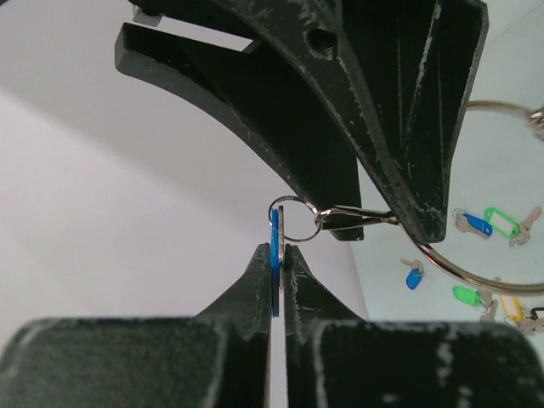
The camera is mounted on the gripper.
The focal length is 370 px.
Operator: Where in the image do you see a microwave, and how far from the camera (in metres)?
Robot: Not visible
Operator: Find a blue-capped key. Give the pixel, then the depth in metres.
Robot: [274, 256], 0.12 m
